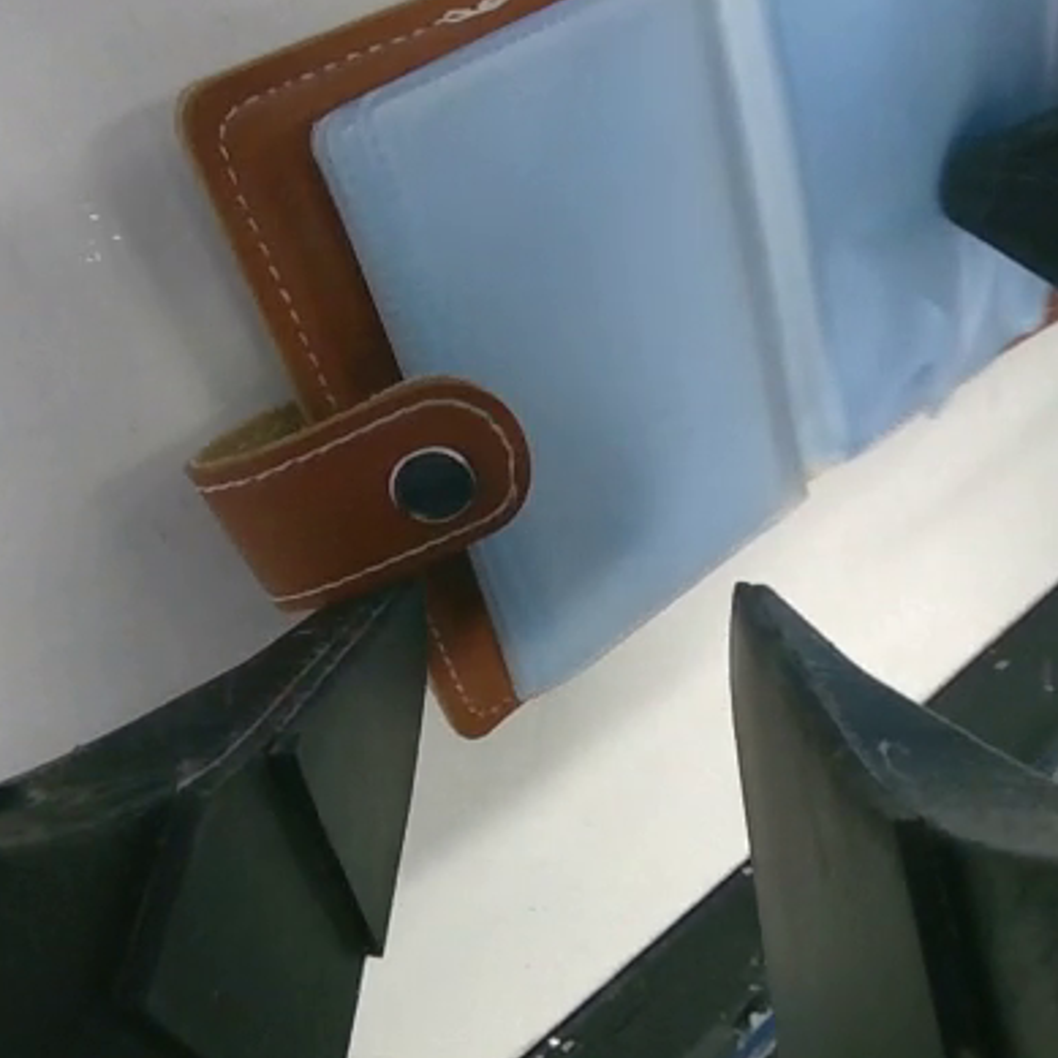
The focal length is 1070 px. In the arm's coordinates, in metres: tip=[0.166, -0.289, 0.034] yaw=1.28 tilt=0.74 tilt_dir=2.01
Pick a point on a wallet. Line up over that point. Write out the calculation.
Wallet: at (586, 216)
Where the gripper would land: (541, 563)
Gap right in the image ≈ 0.008 m
Gap up in the image ≈ 0.049 m
Image right, in the arm's axes = (cos(yaw), sin(yaw)) = (cos(1.28), sin(1.28)) = (0.287, 0.958)
Image up, in the arm's axes = (-sin(yaw), cos(yaw)) = (-0.958, 0.287)
Move = gap right · image right + gap up · image up = 0.008 · (0.287, 0.958) + 0.049 · (-0.958, 0.287) = (-0.045, 0.022) m
New position = tip + move = (0.166, -0.289) + (-0.045, 0.022) = (0.121, -0.267) m
Distance to move = √((-0.045)² + 0.022²) = 0.050 m
Lined up to begin with (within 0.02 m)? 0.050 ≥ 0.02, so no
